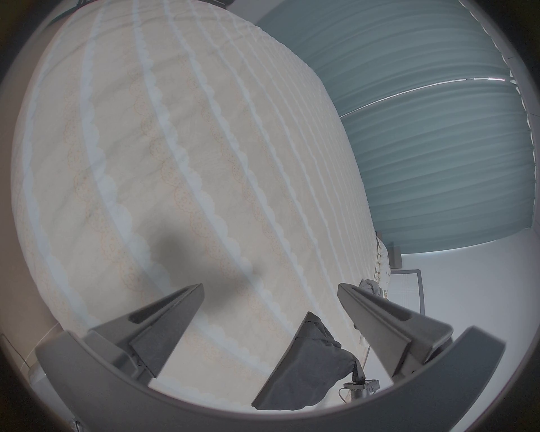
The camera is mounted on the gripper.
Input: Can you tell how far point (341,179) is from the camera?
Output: Approximately 0.528 m.
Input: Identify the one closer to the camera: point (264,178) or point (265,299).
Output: Should be point (265,299).
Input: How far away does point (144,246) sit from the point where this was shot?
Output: It's 0.097 m away.
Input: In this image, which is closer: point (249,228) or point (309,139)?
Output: The closer one is point (249,228).
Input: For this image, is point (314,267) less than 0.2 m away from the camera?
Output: no
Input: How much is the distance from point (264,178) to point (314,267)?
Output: Around 0.199 m.
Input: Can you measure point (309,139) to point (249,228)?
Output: Approximately 0.324 m.
